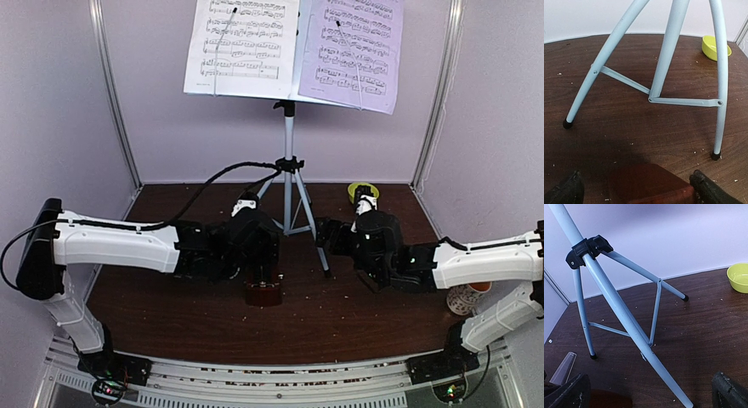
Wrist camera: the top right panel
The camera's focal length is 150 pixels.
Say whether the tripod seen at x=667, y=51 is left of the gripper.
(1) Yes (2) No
(2) No
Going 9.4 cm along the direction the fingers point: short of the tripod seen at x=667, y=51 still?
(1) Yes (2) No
(1) Yes
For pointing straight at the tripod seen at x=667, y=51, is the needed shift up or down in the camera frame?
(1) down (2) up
(2) up
